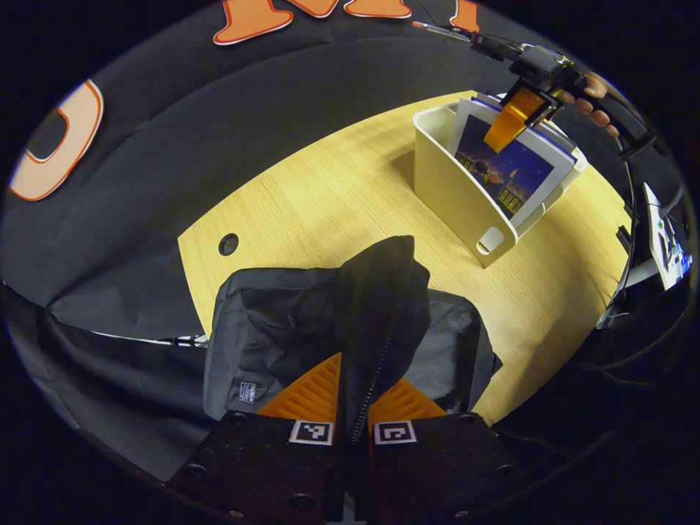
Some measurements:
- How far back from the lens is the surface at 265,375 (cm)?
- Roughly 29.4 cm.
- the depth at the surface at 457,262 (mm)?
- Roughly 383 mm.
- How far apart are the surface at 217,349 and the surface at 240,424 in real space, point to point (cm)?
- Roughly 30.5 cm.
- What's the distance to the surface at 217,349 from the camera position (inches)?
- Roughly 11.8 in.
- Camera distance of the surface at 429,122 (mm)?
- Roughly 295 mm.
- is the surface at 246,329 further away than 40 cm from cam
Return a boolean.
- False
